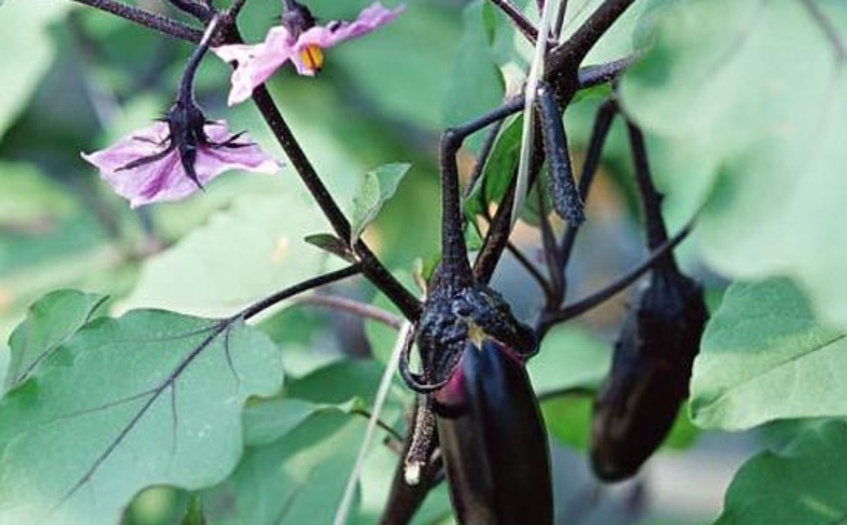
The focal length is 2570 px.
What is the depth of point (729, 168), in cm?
60.8
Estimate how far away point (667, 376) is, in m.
0.853
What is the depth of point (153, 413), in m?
0.719
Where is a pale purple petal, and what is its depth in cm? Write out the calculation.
Position in the image: (170, 165)
Opposite edges: (85, 159), (273, 160)
Size in pixels = √((273 - 85)² + (160 - 159)²) = 188 px
True size ≈ 5.3 cm
Depth = focal length · true size / size in pixels = 2570 · 5.3 / 188 = 72.5 cm
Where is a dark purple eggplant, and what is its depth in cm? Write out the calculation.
Position in the image: (647, 374)
Opposite edges: (610, 481), (682, 274)
Size in pixels = √((682 - 610)² + (481 - 274)²) = 219 px
True size ≈ 7.3 cm
Depth = focal length · true size / size in pixels = 2570 · 7.3 / 219 = 85.7 cm
